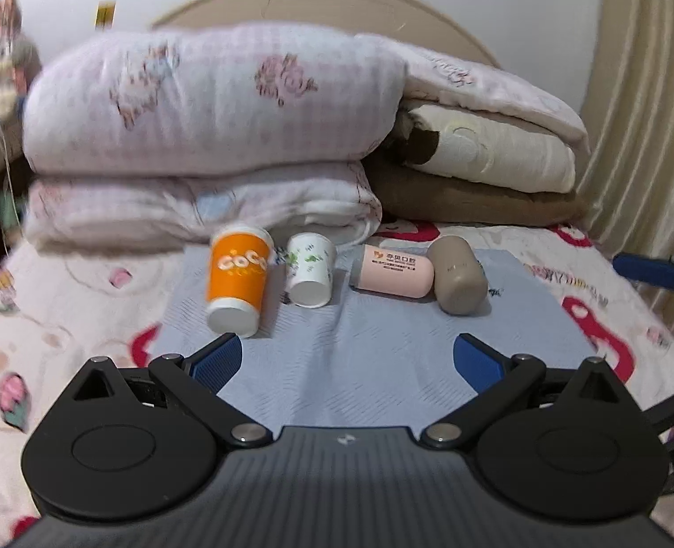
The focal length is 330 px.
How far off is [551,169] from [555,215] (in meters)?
0.142

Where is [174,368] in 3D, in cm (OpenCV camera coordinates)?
(-4.8, 2.8, 8.7)

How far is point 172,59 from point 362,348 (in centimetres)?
46.4

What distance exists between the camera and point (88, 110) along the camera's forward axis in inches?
12.56

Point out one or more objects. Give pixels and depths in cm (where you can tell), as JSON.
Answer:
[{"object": "orange cup", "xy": [238, 280], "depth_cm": 36.1}, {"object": "curtain", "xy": [641, 117]}, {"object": "small white cup", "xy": [311, 271], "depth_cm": 40.3}, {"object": "pink cup", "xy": [395, 271], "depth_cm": 43.3}, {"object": "taupe cup", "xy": [459, 276], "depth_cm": 41.1}, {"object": "blue-grey cloth", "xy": [340, 362], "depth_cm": 36.5}]

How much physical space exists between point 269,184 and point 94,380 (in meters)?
0.436

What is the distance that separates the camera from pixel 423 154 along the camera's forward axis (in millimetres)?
592

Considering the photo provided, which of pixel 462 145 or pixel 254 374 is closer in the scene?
pixel 254 374

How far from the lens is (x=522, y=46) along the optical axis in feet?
2.812

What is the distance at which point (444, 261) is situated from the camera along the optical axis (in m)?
0.441

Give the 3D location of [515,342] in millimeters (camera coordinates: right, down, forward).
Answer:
(250, 99, 413)

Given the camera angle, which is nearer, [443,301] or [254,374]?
[254,374]

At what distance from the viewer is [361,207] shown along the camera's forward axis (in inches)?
20.55

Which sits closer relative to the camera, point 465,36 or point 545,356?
point 545,356

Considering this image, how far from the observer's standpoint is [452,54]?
2.696ft

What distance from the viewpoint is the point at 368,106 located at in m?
0.432

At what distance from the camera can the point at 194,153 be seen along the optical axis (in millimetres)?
412

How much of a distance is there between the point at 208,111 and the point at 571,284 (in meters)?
0.749
